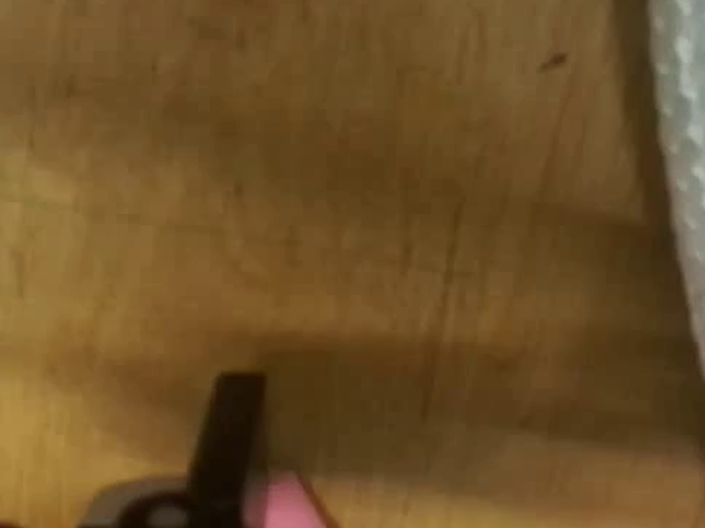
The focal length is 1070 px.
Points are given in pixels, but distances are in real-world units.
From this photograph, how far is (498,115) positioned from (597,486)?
64 millimetres

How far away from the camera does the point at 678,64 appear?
14.0 centimetres

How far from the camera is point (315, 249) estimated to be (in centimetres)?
15.7

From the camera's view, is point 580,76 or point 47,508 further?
point 47,508

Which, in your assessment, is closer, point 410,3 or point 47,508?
point 410,3

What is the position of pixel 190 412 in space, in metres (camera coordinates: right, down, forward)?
(-0.026, 0.024, 0.169)

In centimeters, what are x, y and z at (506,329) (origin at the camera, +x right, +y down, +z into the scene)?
(2.3, 1.0, 16.2)

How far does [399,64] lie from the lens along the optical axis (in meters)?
0.15

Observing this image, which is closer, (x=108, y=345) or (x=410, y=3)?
(x=410, y=3)

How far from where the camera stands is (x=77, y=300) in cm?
16.2

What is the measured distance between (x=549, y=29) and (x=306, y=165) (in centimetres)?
3.8

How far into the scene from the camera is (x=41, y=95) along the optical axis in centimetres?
14.9

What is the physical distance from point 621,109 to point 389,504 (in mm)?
73

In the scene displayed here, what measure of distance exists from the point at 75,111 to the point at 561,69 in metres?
0.07

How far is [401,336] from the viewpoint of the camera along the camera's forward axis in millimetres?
163

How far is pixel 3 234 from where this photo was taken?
0.16 m

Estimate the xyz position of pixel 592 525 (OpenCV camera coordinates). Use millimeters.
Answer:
(39, 43, 176)

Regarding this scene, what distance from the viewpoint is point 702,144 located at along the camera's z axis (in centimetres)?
14.2

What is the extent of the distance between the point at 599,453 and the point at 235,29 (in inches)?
3.42

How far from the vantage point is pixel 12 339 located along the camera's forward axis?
165mm

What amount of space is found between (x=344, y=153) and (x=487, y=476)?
0.193 ft
